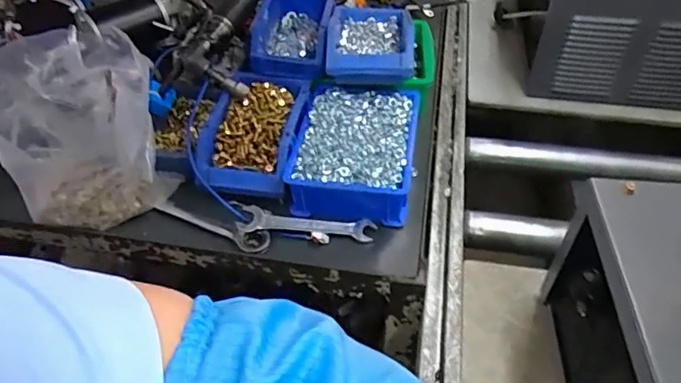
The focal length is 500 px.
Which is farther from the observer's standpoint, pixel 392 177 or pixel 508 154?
pixel 508 154

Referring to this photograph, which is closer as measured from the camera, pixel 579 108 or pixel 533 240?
pixel 533 240

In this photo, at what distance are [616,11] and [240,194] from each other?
1.835ft

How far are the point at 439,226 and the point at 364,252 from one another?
10.6 cm

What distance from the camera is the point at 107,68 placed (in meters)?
0.58

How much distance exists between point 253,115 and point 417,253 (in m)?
0.28

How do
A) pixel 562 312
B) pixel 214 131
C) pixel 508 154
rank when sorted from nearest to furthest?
pixel 562 312
pixel 214 131
pixel 508 154

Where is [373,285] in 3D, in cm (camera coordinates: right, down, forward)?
(3.7, 10.4, 57.1)

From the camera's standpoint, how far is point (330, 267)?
566 mm

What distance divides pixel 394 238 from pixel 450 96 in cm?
31.9

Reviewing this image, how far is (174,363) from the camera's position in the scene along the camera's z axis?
0.23m

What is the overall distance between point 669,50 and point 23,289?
799 mm

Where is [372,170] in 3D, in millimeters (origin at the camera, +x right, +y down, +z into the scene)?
(38, -25, 586)

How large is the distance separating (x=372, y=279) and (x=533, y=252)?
0.21 m

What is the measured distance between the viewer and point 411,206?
24.56 inches

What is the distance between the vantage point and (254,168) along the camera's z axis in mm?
624

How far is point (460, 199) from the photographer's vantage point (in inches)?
25.91

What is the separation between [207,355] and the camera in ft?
0.77

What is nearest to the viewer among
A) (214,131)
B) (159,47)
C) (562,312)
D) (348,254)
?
(562,312)

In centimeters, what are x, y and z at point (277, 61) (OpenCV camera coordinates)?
(-8.7, -17.9, 68.6)

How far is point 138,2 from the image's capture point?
0.76 metres

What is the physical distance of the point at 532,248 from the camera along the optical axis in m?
0.62

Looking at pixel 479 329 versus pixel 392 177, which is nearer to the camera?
pixel 479 329
